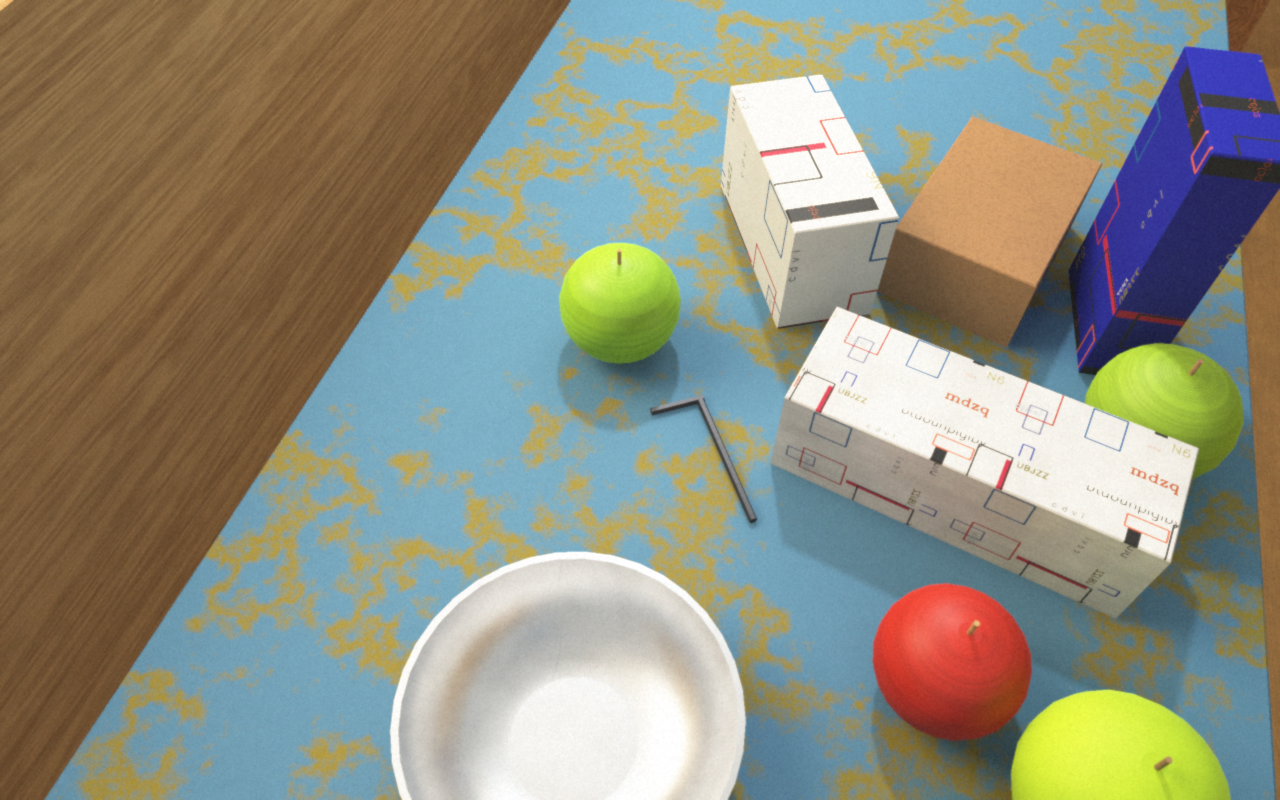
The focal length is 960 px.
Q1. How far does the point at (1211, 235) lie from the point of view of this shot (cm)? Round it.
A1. The camera is 48 cm from the point at (1211, 235).

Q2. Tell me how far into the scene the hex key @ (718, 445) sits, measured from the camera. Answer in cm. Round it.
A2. Roughly 54 cm from the viewpoint.

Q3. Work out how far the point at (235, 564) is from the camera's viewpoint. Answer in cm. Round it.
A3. Maybe 50 cm.

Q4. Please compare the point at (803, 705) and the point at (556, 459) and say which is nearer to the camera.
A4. Pretty sure it's the point at (803, 705).

